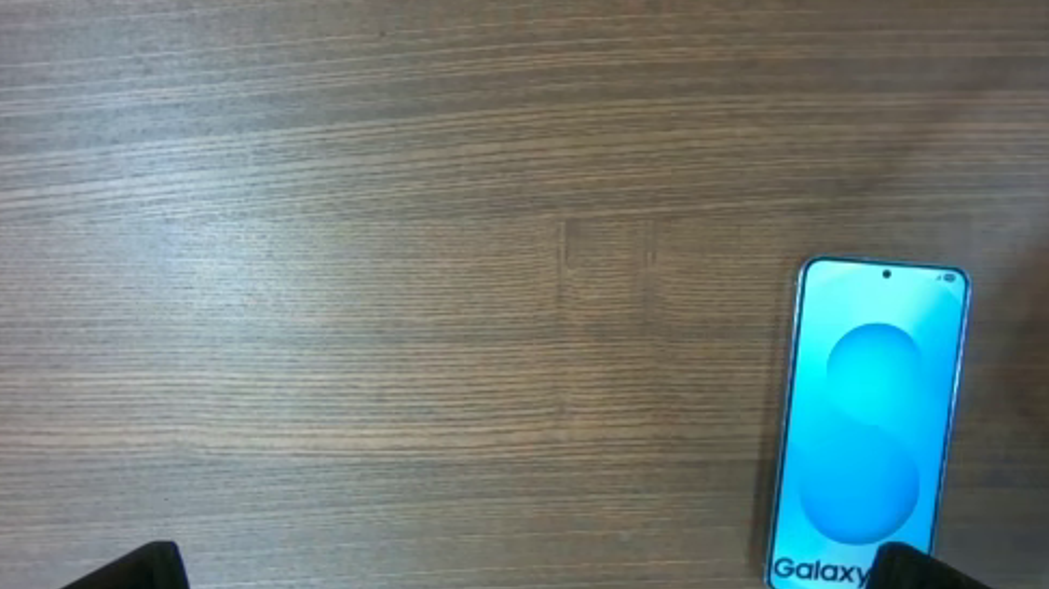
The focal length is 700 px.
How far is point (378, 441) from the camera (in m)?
0.299
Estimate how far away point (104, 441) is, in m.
0.298
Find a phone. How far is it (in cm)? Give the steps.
Location: (881, 309)
Edges: (781, 420), (948, 440)
Apparent span = √((948 - 781)² + (440 - 420)²) = 168 px
True span ≈ 7.1 cm
Depth = focal length × true span / apparent span = 700 × 7.1 / 168 = 29.6 cm
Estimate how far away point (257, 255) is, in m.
0.291
